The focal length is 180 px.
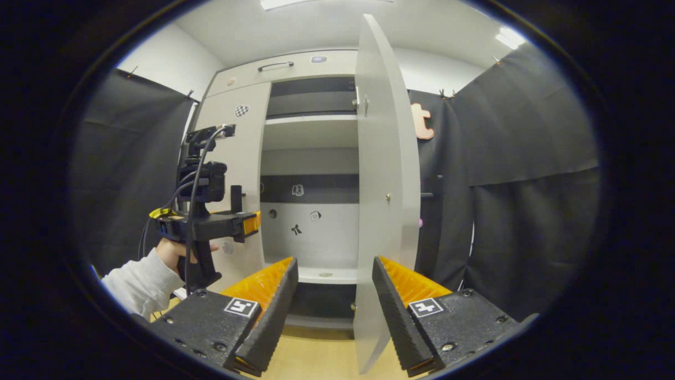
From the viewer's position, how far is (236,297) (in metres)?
0.073

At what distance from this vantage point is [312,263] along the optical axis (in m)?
0.570

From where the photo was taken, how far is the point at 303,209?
0.682 metres

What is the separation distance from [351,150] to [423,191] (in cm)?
50.5

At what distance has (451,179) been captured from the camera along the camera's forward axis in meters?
0.886

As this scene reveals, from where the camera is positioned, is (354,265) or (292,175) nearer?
(354,265)

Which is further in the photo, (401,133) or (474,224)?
(474,224)

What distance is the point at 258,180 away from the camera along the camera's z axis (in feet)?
1.257

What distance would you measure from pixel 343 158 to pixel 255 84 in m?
0.438

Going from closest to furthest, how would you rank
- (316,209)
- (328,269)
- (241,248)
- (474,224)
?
(241,248) → (328,269) → (316,209) → (474,224)

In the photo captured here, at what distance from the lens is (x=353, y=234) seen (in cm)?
66.2

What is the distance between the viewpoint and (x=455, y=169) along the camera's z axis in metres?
0.889

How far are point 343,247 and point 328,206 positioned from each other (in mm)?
192

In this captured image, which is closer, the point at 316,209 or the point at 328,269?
the point at 328,269

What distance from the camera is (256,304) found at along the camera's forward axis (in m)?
0.066

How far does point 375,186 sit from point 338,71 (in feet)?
1.325

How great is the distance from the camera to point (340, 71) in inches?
15.20

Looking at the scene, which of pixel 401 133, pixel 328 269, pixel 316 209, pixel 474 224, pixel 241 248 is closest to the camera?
pixel 401 133

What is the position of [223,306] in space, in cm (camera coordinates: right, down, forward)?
(-5.6, 6.6, 5.5)

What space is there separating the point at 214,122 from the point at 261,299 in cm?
53.8

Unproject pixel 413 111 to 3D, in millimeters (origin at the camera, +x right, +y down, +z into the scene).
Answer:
(474, -549, 933)

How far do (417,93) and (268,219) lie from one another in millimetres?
1244

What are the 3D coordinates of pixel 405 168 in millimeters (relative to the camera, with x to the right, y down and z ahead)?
(48, -17, 117)
